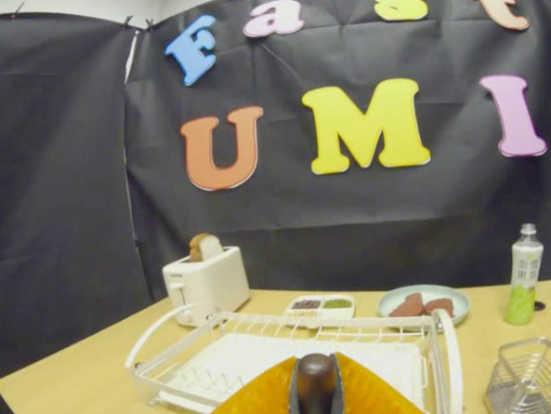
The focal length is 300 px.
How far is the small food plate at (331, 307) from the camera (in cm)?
69.1
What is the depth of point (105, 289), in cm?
87.4
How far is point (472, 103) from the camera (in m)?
0.71
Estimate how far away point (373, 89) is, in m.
0.78
